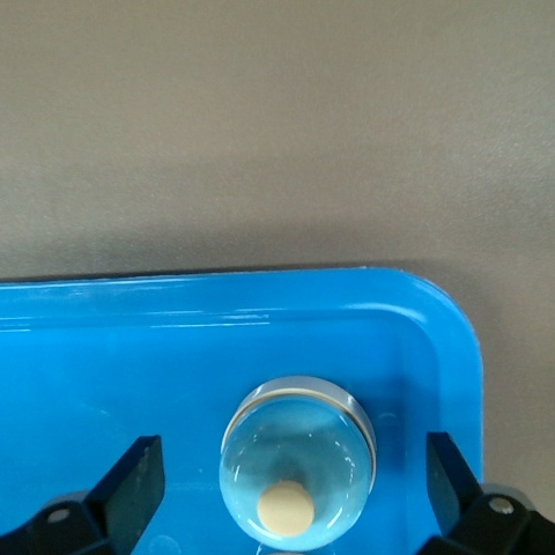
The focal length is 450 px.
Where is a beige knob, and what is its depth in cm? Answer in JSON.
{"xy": [287, 503], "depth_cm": 14.3}
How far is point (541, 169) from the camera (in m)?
0.169
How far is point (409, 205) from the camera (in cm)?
17.5
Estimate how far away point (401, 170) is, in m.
0.173
